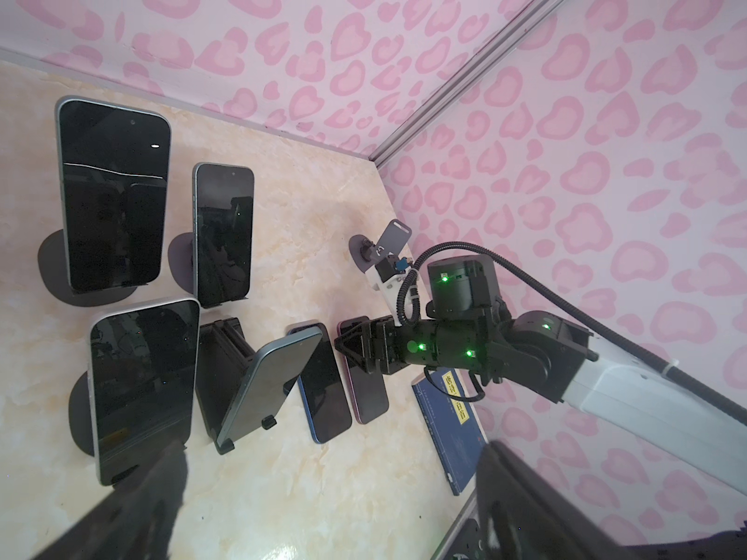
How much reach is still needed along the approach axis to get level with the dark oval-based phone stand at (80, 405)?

The dark oval-based phone stand at (80, 405): 141 mm.

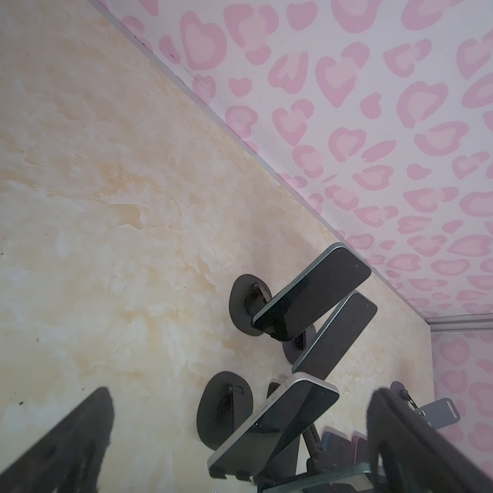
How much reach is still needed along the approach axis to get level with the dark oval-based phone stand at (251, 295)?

The dark oval-based phone stand at (251, 295): 278 mm.

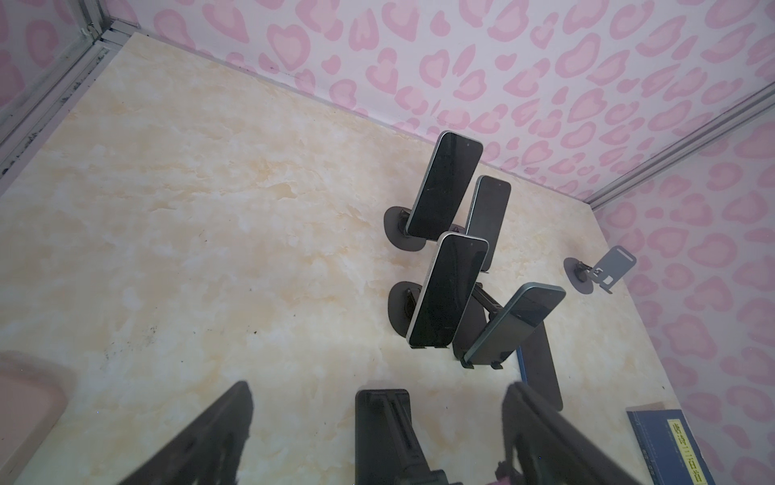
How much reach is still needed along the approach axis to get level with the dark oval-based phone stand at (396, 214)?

The dark oval-based phone stand at (396, 214): 386 mm.

